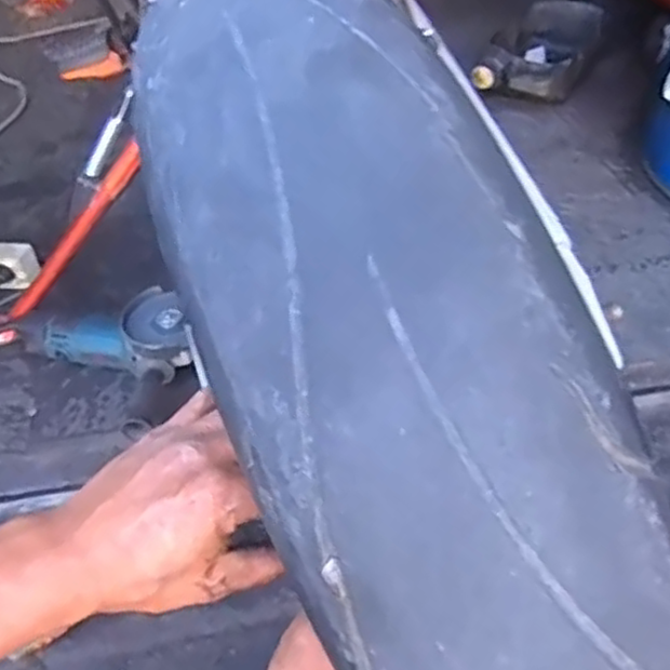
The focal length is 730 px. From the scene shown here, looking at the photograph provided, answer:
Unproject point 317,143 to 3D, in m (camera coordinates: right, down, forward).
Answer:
(-0.006, -0.064, 0.244)

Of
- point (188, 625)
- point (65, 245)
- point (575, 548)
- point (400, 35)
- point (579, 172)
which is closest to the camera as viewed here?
point (575, 548)

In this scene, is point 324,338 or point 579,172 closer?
point 324,338

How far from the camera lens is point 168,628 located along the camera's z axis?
0.71 metres

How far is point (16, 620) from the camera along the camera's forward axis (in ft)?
1.06

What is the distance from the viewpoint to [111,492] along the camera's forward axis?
36.5cm

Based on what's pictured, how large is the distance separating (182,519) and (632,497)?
0.685 ft

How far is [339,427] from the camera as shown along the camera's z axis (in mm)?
224

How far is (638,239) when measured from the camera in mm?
1044

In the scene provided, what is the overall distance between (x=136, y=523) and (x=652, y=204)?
996mm

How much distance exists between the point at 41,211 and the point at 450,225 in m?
1.10

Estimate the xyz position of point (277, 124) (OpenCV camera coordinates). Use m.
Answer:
(-0.020, -0.072, 0.252)

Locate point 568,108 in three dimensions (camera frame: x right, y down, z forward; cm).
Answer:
(43.8, -42.4, 136.5)

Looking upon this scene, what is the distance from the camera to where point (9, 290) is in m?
0.99

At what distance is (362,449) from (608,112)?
130.3 centimetres

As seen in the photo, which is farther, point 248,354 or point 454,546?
point 248,354

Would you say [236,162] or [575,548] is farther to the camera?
[236,162]

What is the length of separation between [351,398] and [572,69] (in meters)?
1.30

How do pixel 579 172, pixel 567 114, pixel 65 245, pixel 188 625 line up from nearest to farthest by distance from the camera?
pixel 188 625
pixel 65 245
pixel 579 172
pixel 567 114

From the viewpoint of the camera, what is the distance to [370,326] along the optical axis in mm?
225

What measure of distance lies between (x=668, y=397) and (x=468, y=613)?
749 mm

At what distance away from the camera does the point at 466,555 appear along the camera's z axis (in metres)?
0.22

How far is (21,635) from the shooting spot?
32.5 cm
